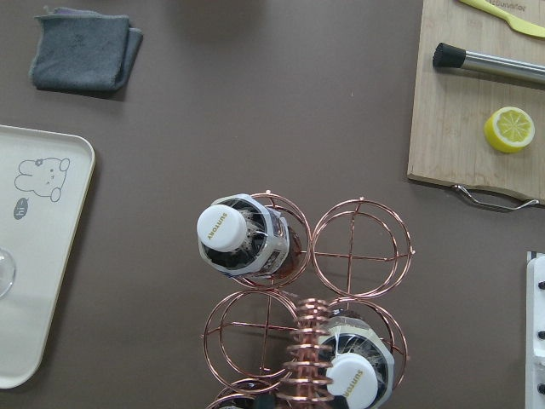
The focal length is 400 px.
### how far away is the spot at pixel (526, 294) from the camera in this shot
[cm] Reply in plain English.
The spot at pixel (526, 294) has a depth from the camera of 50.2cm.

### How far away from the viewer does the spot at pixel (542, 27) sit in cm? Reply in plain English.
Looking through the camera, the spot at pixel (542, 27) is about 59.4cm away.

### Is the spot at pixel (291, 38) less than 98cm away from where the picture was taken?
Yes.

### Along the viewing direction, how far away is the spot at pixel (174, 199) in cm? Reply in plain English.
The spot at pixel (174, 199) sits 51.3cm from the camera.

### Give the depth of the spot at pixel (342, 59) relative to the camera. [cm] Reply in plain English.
The spot at pixel (342, 59) has a depth from the camera of 58.1cm.

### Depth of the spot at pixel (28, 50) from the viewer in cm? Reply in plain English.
In this image, the depth of the spot at pixel (28, 50) is roughly 56.1cm.

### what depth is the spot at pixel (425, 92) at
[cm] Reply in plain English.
The distance between the lens and the spot at pixel (425, 92) is 56.1cm.

